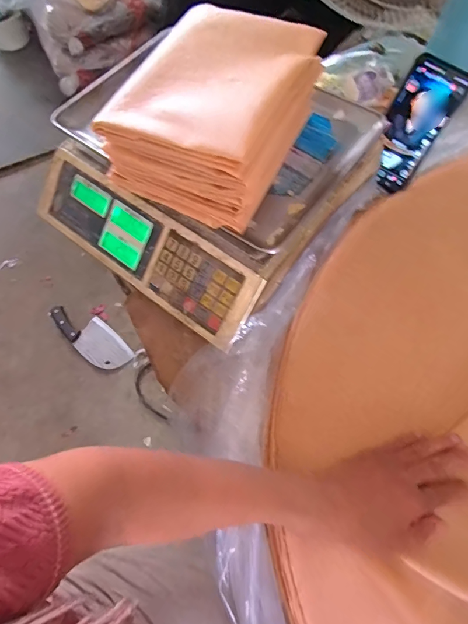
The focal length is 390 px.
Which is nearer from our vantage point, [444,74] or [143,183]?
[143,183]

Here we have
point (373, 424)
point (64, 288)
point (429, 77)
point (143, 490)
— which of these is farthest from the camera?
point (64, 288)

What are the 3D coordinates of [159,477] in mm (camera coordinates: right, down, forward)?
(-59, 132, 308)

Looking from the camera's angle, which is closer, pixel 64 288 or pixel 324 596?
pixel 324 596

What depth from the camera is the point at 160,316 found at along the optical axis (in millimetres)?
513

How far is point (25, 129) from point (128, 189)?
142.5 cm

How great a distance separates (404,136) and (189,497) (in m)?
0.497

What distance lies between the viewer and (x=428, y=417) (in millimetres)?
414

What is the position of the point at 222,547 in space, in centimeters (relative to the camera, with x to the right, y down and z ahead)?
(-1.1, 23.4, 38.4)

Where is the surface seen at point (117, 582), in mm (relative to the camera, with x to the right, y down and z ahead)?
(-128, 298, 426)

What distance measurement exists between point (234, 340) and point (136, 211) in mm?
192

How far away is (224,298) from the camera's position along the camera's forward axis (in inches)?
16.49

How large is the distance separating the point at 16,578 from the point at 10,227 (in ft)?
3.721

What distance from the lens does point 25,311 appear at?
1027 millimetres

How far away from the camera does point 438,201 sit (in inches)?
20.69

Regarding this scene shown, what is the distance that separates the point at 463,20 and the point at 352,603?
60.5 cm

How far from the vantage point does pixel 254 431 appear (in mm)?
409

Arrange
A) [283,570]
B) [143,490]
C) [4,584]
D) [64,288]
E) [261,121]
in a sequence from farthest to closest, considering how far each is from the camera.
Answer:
[64,288]
[283,570]
[261,121]
[143,490]
[4,584]

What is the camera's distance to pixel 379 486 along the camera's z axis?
0.349 meters

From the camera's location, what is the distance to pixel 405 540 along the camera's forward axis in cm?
34.9

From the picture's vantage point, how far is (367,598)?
1.168 ft

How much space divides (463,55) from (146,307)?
0.485 metres

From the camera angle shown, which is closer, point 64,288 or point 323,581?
point 323,581
